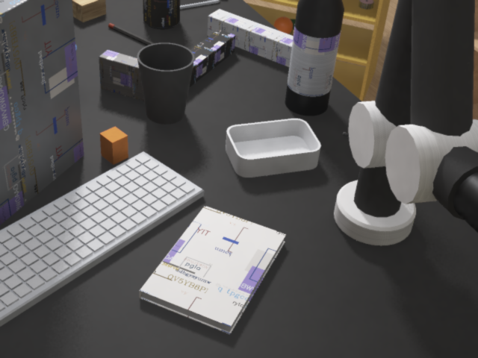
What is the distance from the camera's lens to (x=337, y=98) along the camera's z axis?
1.325 meters

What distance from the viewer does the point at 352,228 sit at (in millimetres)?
1027

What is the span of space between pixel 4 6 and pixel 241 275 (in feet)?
1.449

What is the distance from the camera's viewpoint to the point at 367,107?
0.940m

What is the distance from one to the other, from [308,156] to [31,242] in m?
0.432

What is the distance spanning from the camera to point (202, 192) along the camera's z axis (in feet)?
3.548

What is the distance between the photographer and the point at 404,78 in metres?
0.888

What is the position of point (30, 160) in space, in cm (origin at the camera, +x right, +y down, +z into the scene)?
(-28.8, -2.5, 102.4)

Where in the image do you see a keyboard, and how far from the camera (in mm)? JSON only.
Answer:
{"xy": [86, 229], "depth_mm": 995}

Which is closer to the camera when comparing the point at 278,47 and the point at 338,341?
the point at 338,341

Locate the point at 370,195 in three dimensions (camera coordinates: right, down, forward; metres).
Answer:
(0.179, 0.023, 1.009)

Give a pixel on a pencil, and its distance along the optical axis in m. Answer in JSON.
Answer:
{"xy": [130, 34], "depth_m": 1.442}

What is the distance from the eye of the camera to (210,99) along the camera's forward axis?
1.295 m

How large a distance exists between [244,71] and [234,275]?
0.536 metres

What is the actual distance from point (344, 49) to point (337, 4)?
1566 millimetres

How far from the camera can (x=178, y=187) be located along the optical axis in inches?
42.44

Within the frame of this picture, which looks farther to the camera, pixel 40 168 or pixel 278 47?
pixel 278 47

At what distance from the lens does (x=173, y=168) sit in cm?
113.5
